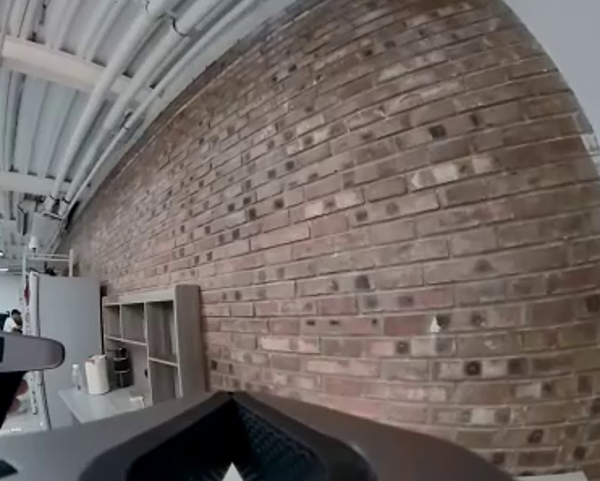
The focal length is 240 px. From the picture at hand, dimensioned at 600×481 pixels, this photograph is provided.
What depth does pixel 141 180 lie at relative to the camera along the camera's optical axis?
4.575 ft

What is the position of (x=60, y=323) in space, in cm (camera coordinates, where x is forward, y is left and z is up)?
(110.8, 162.8, -53.5)

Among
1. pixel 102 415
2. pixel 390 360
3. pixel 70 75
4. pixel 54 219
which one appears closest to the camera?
pixel 390 360

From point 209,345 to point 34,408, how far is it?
254.0 cm

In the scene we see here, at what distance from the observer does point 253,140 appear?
0.935 m

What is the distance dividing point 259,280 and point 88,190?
2722mm

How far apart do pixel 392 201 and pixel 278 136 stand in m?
0.462

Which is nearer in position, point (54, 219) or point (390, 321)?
point (390, 321)

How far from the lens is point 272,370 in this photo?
2.432 feet

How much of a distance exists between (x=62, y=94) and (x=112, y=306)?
5.586 ft

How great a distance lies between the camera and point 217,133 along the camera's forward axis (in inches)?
41.44

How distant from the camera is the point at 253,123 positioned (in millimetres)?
951

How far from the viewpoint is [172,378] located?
0.937 meters

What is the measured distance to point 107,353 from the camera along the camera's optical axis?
1.052m

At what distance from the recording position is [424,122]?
0.646 meters

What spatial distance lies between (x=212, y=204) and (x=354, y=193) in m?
0.590

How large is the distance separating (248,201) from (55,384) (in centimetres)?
179.3

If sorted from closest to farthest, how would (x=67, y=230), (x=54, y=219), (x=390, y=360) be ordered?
(x=390, y=360)
(x=54, y=219)
(x=67, y=230)

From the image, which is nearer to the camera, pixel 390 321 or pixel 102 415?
pixel 390 321

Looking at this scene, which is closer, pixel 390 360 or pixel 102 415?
pixel 390 360

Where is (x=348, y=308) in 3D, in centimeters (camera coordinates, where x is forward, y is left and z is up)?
(66.8, -13.7, -18.2)

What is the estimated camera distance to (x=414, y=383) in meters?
0.550

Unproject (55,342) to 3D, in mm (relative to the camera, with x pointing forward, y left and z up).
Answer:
(123, 193, -78)
